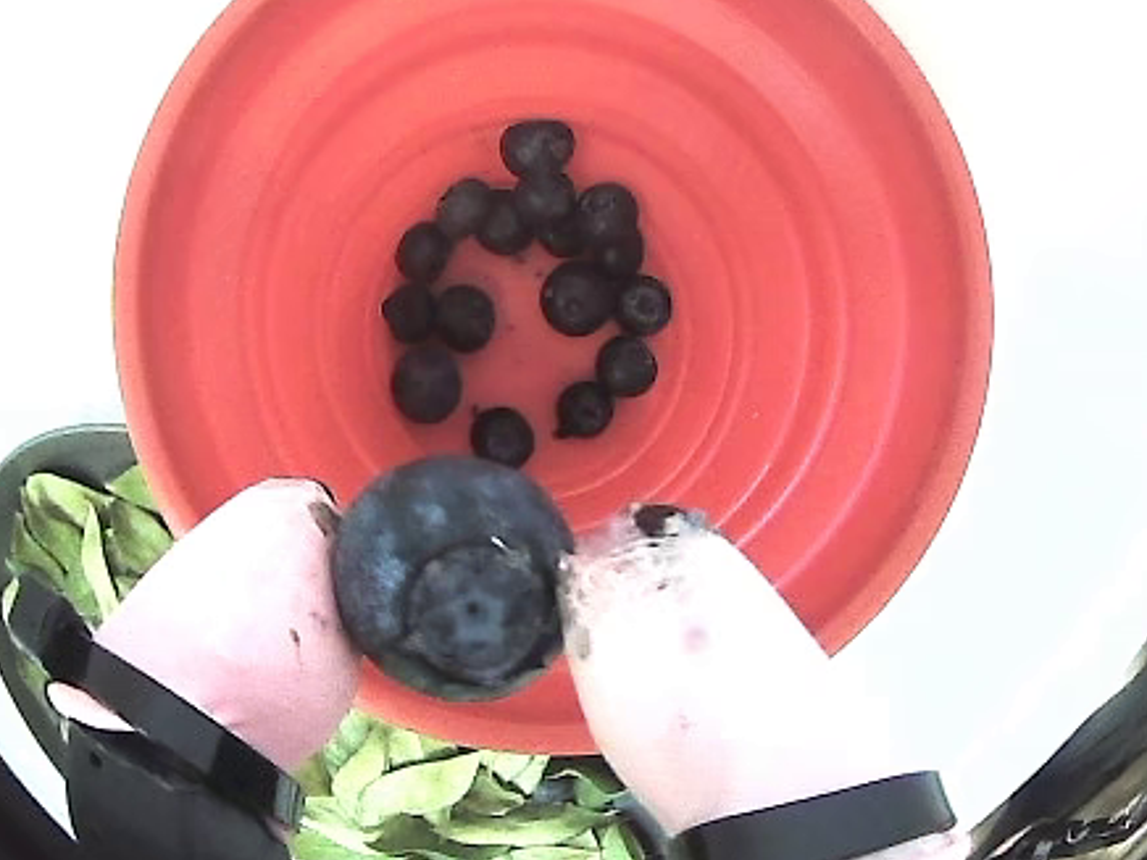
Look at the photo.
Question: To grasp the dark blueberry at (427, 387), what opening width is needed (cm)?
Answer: 1.4

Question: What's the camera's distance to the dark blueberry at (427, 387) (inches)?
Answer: 7.8

